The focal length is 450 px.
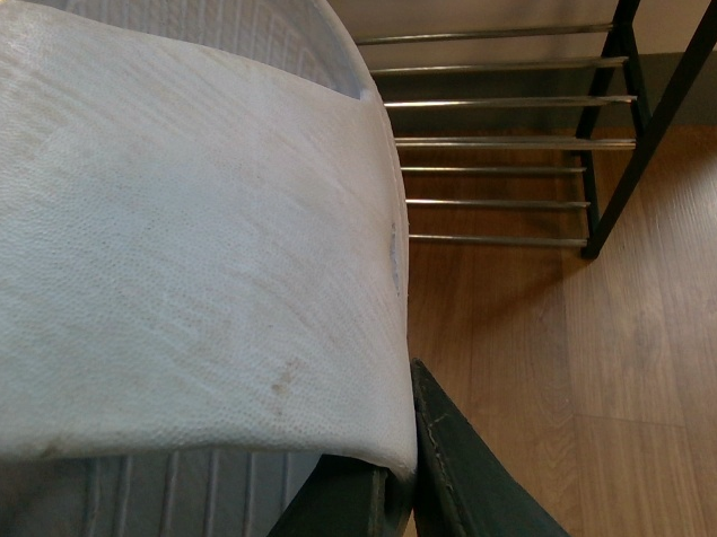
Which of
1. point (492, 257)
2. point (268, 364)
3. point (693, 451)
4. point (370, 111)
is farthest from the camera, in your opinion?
point (492, 257)

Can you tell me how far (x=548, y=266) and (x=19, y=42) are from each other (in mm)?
616

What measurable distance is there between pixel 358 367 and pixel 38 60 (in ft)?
0.21

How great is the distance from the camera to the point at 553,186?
0.67 m

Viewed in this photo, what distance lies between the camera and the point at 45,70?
66mm

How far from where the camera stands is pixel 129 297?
0.188 feet

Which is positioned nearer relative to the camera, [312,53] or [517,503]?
[517,503]

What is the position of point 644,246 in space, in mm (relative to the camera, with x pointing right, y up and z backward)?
(377, 29, -588)

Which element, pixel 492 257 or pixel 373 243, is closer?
pixel 373 243

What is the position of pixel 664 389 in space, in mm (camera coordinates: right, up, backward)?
(347, -138, -503)

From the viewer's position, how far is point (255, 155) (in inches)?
2.80

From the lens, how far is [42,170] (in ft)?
0.20

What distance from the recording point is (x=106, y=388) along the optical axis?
2.16 inches

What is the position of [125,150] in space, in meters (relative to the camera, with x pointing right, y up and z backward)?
(-0.034, 0.017, -0.065)

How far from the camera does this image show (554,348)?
546 millimetres

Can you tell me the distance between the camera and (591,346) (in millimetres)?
539

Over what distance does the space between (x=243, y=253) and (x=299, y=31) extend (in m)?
0.07

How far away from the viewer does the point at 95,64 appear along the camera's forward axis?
0.07 metres

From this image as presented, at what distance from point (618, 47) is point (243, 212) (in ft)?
2.07

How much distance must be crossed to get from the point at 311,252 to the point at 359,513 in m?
0.04

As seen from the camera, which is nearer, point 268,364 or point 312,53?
point 268,364

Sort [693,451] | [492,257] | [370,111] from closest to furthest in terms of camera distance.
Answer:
1. [370,111]
2. [693,451]
3. [492,257]

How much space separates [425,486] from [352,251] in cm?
4.0
